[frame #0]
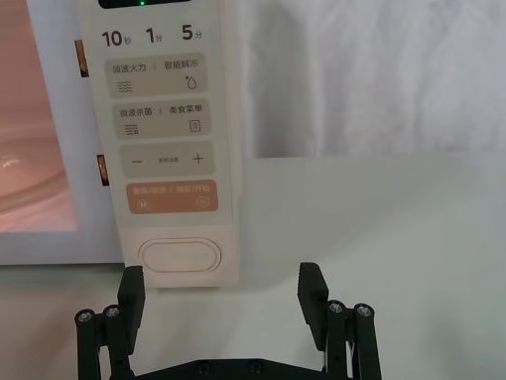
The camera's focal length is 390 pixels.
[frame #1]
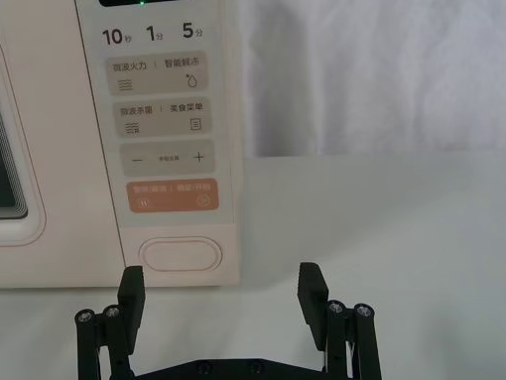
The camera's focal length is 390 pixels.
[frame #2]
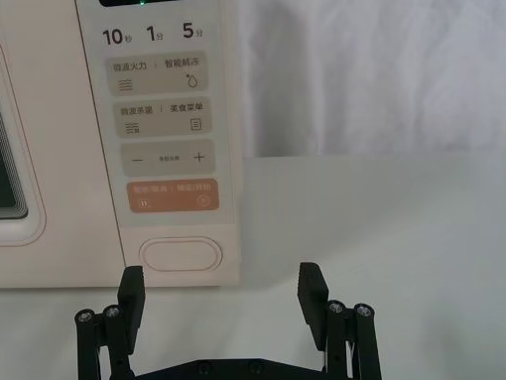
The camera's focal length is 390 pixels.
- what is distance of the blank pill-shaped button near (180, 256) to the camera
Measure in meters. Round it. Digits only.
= 0.27
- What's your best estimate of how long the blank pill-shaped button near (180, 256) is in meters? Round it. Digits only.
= 0.06
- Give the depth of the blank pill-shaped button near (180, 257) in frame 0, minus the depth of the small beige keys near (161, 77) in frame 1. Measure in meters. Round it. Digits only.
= 0.05
